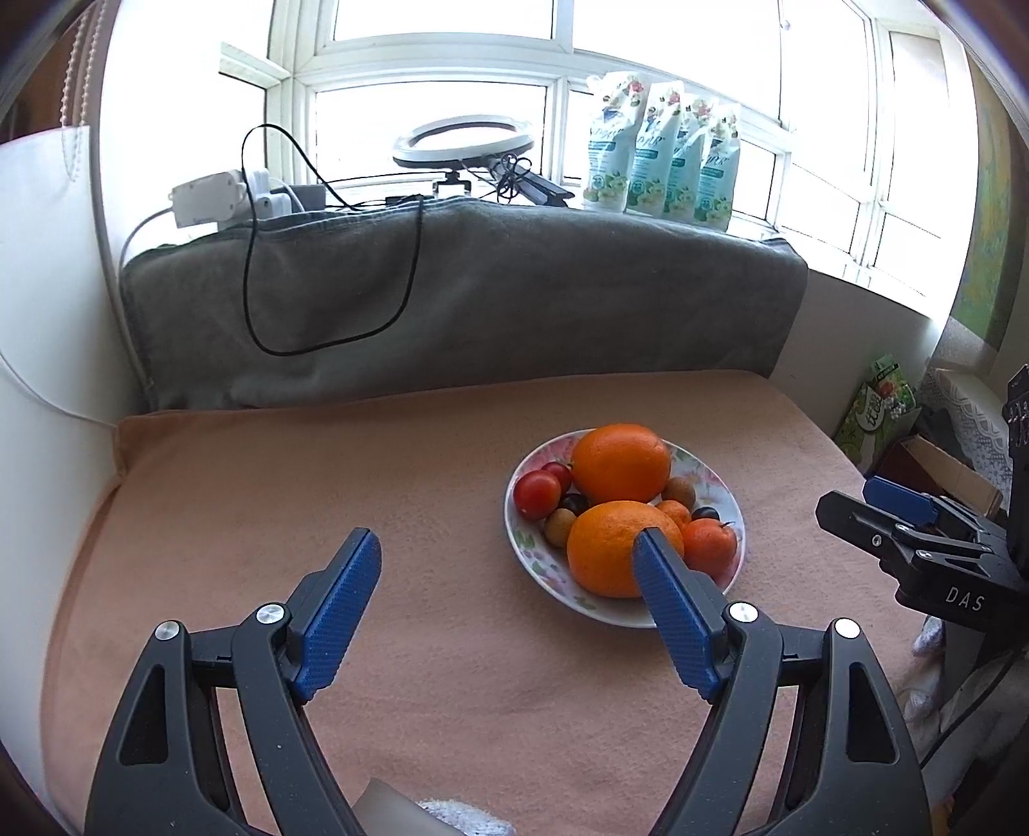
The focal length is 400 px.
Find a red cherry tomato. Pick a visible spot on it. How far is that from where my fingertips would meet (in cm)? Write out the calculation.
Where the fingertips would meet: at (506, 530), depth ≈ 13.1 cm
Red cherry tomato: at (537, 492), depth ≈ 25.3 cm
Forward = object depth - fingertip depth = 25.3 - 13.1 = 12.2 cm
Right of the fingertips ≈ 2.0 cm
Down from the fingertips ≈ 0.7 cm
Total distance = √(forward² + right² + down²) = √(12.2² + 2.0² + 0.7²) = 12.4 cm
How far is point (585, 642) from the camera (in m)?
0.212
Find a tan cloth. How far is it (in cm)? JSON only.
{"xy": [473, 689], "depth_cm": 18.7}
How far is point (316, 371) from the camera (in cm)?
34.8
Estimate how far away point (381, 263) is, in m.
0.309
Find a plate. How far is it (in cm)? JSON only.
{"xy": [545, 561], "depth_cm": 24.1}
